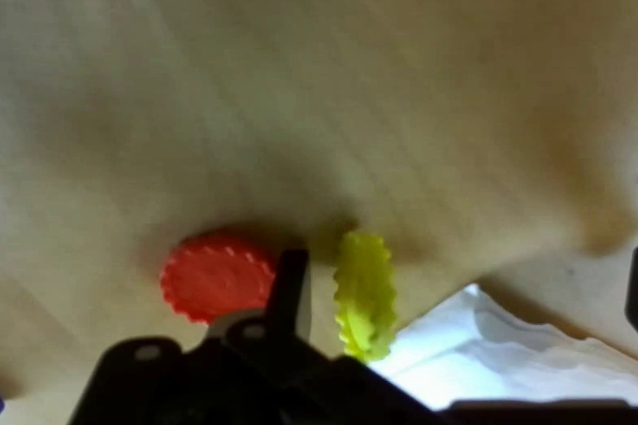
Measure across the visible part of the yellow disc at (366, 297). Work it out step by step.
Physical span ≈ 1.6 cm
Endpoints: (333, 297), (396, 297)
Span in the image = 396 - 333 = 63 px
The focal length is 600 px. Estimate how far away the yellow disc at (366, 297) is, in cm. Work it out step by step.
Distance = focal length · physical span / span in the image = 600 · 1.6 / 63 = 15.2 cm
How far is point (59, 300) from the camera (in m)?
0.17
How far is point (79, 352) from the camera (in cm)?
18.3
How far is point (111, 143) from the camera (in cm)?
13.5
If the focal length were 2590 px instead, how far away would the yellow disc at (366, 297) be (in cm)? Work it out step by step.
Distance = focal length · physical span / span in the image = 2590 · 1.6 / 63 = 65.8 cm
